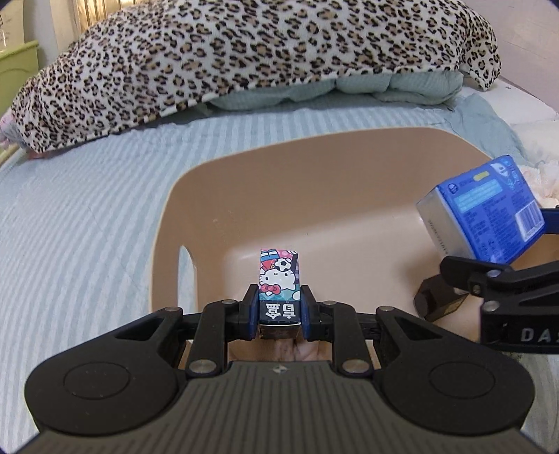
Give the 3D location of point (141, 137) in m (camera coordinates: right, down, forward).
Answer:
(-0.304, -0.196, 0.491)

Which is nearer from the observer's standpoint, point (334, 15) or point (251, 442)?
point (251, 442)

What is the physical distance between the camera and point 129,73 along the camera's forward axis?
426 mm

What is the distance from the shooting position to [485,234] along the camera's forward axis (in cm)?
11.3

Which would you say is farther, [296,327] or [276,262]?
[276,262]

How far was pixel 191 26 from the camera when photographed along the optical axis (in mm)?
390

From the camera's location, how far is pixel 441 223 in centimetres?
13.3

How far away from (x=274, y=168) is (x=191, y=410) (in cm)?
21.4

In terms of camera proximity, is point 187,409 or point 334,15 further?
point 334,15

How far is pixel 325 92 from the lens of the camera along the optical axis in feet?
1.903

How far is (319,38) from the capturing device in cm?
42.6

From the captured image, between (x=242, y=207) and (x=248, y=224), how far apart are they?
0.022m

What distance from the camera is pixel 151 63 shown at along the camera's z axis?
420 millimetres

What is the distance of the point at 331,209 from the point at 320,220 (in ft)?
0.056

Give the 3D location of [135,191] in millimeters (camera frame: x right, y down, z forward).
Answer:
(-229, -56, 363)

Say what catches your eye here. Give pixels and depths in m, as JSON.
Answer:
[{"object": "small Hello Kitty box", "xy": [280, 279], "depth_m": 0.138}, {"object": "small dark box", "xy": [437, 300], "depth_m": 0.182}, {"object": "tan plastic basket", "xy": [196, 182], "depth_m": 0.214}, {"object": "leopard-print blanket", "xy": [245, 52], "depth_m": 0.436}]

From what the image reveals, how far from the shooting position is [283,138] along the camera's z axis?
17.87 inches
